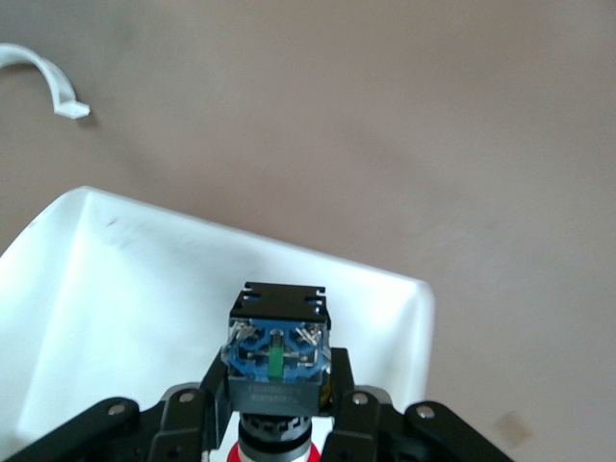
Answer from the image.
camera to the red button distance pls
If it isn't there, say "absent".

12.3 centimeters

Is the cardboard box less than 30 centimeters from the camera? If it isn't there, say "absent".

absent

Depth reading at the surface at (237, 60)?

42.4 centimeters

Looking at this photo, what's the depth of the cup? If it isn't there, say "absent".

absent

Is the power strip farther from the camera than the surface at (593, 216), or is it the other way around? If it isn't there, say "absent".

absent

